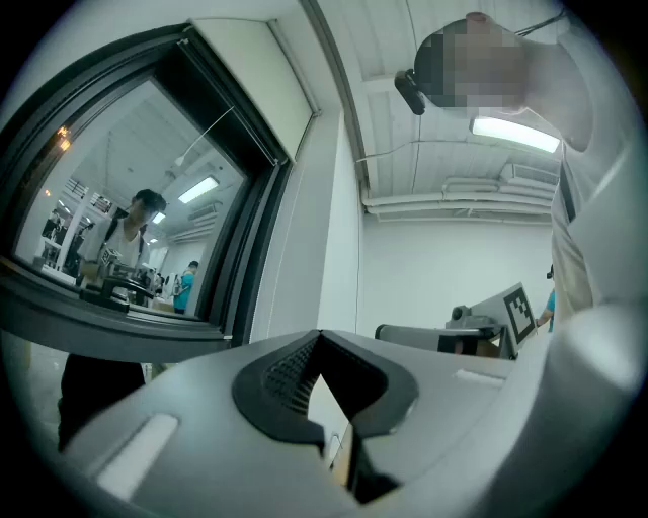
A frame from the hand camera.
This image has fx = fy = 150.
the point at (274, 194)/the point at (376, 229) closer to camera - the point at (274, 194)
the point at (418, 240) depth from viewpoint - 1.9 m
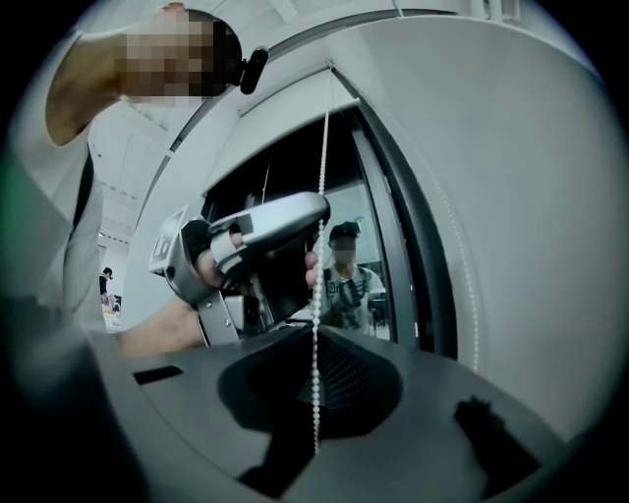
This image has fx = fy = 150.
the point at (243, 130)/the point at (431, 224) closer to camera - the point at (431, 224)
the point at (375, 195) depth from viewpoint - 0.3 m
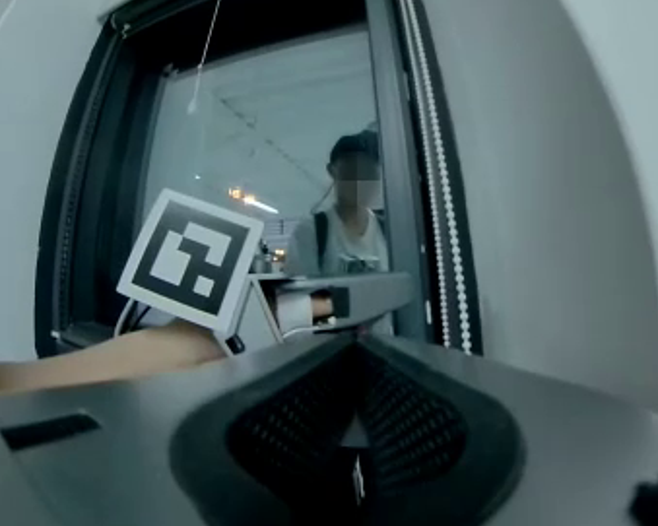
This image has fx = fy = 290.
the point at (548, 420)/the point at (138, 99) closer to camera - the point at (548, 420)
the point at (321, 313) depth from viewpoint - 0.2 m
